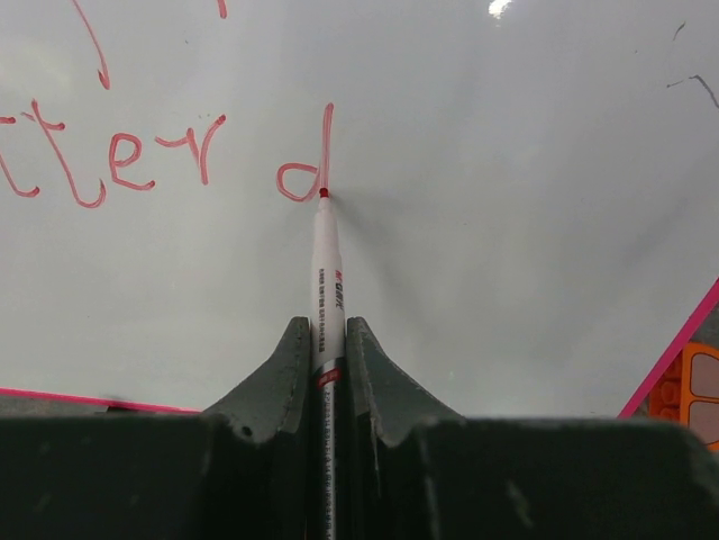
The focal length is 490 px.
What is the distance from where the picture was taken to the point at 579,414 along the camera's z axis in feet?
0.860

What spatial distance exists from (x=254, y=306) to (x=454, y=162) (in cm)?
11.3

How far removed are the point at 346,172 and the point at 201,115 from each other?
5.4cm

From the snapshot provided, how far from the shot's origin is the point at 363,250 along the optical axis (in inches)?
7.79

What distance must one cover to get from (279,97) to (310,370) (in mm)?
94

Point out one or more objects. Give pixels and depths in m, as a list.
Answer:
- board (537,225): 0.183 m
- white marker (328,287): 0.142 m

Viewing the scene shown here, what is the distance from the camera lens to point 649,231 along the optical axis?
0.182m

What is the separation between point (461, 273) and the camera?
7.96 inches

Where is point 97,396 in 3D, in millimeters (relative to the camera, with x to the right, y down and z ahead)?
(-163, 79, 292)

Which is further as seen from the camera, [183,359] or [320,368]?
[183,359]

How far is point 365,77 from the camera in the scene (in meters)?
0.152

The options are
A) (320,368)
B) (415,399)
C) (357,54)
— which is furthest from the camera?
(357,54)

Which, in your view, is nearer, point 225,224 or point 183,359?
point 225,224

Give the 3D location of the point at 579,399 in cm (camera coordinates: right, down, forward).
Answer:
(11.2, 6.7, 25.3)

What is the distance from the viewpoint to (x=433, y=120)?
160mm

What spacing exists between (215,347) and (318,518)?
0.174m

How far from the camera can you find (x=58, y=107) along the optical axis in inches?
6.55

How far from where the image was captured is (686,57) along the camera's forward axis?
0.143 m
